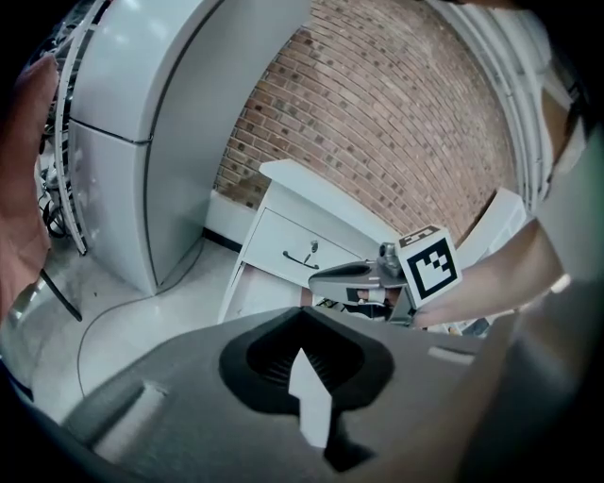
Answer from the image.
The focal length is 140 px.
i need the depth for pixel x=222, y=223
Measure in millimeters.
roughly 877 mm
Check which of pixel x=379, y=204 and pixel x=263, y=130 is farther from the camera.
pixel x=379, y=204
please estimate depth for pixel x=192, y=288
Measure in millimeters.
roughly 637 mm
If I'm looking through this camera, how far away is pixel x=205, y=137? Measure in millimeters.
roughly 414 mm
How far away does pixel x=328, y=154 sit from the point where this was shot? Measure in millimeters.
roughly 714 mm
Along the viewing direction, how far away is pixel x=428, y=192? Measure in millimeters.
roughly 822 mm
